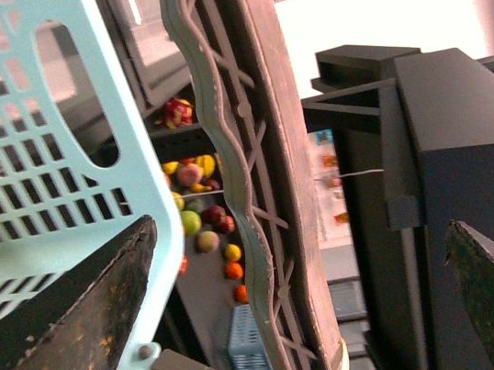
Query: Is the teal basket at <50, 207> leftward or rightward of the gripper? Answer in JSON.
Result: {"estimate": "left"}
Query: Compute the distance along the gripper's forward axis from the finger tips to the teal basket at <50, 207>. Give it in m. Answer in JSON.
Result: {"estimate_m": 0.146}
